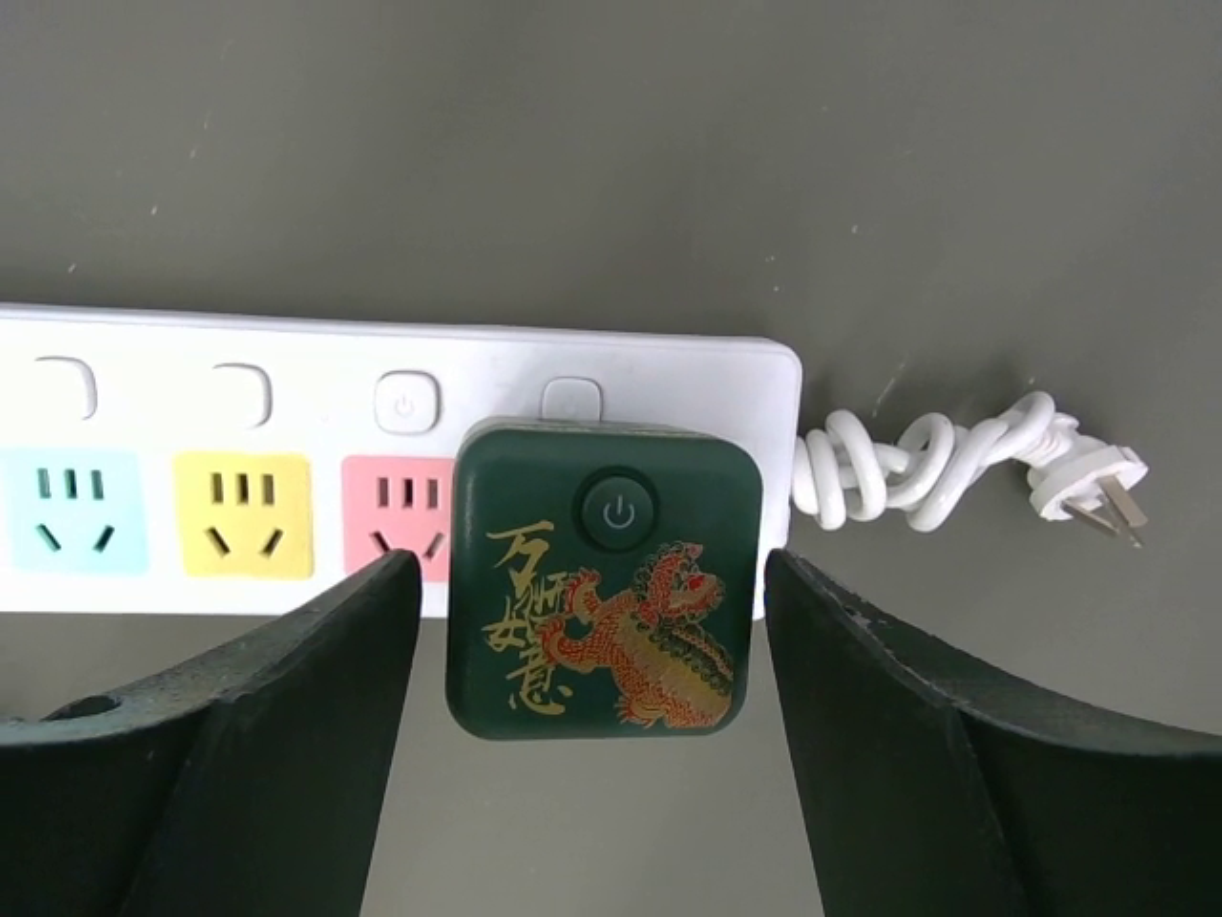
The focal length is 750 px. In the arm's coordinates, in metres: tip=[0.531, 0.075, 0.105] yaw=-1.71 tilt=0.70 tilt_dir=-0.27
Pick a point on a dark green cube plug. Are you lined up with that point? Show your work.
Dark green cube plug: pixel (604, 549)
Spot straight below the gripper: (592, 566)
Offset right in the picture ≈ 0.002 m
Offset up in the picture ≈ 0.005 m
Picture right, in the arm's axes = (cos(yaw), sin(yaw)) = (cos(-1.71), sin(-1.71)) = (-0.139, -0.990)
Picture up, in the arm's axes = (-sin(yaw), cos(yaw)) = (0.990, -0.139)
Move = offset right * picture right + offset up * picture up = 0.002 * (-0.139, -0.990) + 0.005 * (0.990, -0.139) = (0.005, -0.003) m
New position = tip + move = (0.531, 0.075) + (0.005, -0.003) = (0.536, 0.072) m
Distance to move = sqrt(0.005^2 + (-0.003)^2) = 0.006 m
Lined up (within 0.02 m)? 0.006 < 0.02, so yes
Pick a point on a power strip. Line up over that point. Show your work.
Power strip: pixel (184, 453)
Spot straight below the gripper: (592, 566)
Offset right in the picture ≈ -0.098 m
Offset up in the picture ≈ 0.015 m
Picture right, in the arm's axes = (cos(yaw), sin(yaw)) = (cos(-1.71), sin(-1.71)) = (-0.139, -0.990)
Picture up, in the arm's axes = (-sin(yaw), cos(yaw)) = (0.990, -0.139)
Move = offset right * picture right + offset up * picture up = -0.098 * (-0.139, -0.990) + 0.015 * (0.990, -0.139) = (0.028, 0.095) m
New position = tip + move = (0.531, 0.075) + (0.028, 0.095) = (0.559, 0.170) m
Distance to move = sqrt(0.028^2 + 0.095^2) = 0.099 m
Lined up before the move (within 0.02 m)? 0.099 >= 0.02, so no
